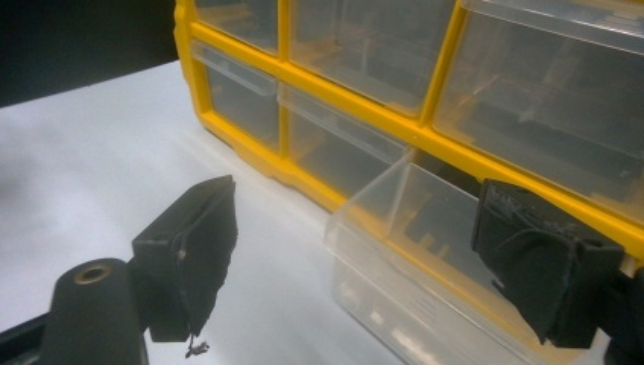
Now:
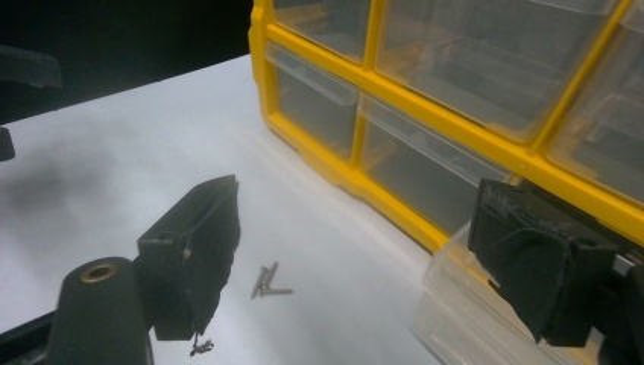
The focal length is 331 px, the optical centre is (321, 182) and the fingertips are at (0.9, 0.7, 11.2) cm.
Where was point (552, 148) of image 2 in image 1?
[437, 119]
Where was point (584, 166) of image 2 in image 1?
[464, 134]
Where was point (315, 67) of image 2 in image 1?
[238, 62]
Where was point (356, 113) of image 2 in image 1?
[277, 103]
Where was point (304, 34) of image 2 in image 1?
[227, 31]
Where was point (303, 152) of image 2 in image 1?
[237, 148]
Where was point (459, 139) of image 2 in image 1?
[365, 118]
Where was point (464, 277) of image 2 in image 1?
[366, 235]
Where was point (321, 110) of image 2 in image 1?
[249, 104]
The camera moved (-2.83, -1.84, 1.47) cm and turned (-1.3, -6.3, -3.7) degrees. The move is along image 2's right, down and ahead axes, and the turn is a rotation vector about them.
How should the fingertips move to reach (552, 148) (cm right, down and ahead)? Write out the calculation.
Same point in image 1: (437, 119)
Lens distortion: small
Without the rotation = (437, 119) rotated by (1.3, 6.3, 3.7) degrees = (485, 117)
Parallax in x = 485 − 552 = -67 px
Pixels from centre = 485 − 321 = 164 px
Depth = (focal length × move right − pixels from centre × move ahead) ÷ parallax = (331 × (-2.83) − 164 × 1.47) ÷ (-67) = (-936.73 − 241.08) ÷ (-67) = -1177.81 ÷ (-67) = 17.6 cm
Right of the camera = (x − centre x) × depth ÷ focal length = (552 − 321) × 17.6 ÷ 331 = 12.3 cm
Down from the camera = (y − centre y) × depth ÷ focal length = (148 − 182) × 17.6 ÷ 331 = -1.8 cm
From the fingertips = (right, down, depth) − fingertips = (12.3, -1.8, 17.6) − (0.9, 0.7, 11.2) = (11.4, -2.5, 6.4) cm
If I closed now, would that point be between the fingertips? no
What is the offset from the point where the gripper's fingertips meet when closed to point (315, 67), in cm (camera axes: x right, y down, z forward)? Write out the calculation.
Same point in image 1: (238, 62)
Lens distortion: small
Without the rotation = (238, 62) rotated by (1.3, 6.3, 3.7) degrees = (283, 52)
Parallax in x = 283 − 315 = -32 px
Pixels from centre = 283 − 321 = -38 px
Depth = (focal length × move right − pixels from centre × move ahead) ÷ parallax = (331 × (-2.83) − (-38) × 1.47) ÷ (-32) = (-936.73 − (-55.86)) ÷ (-32) = -880.87 ÷ (-32) = 27.5 cm
Right of the camera = (x − centre x) × depth ÷ focal length = (315 − 321) × 27.5 ÷ 331 = -0.5 cm
Down from the camera = (y − centre y) × depth ÷ focal length = (67 − 182) × 27.5 ÷ 331 = -9.6 cm
From the fingertips = (right, down, depth) − fingertips = (-0.5, -9.6, 27.5) − (0.9, 0.7, 11.2) = (-1.4, -10.3, 16.3) cm
If I closed now, would that point be between the fingertips? no
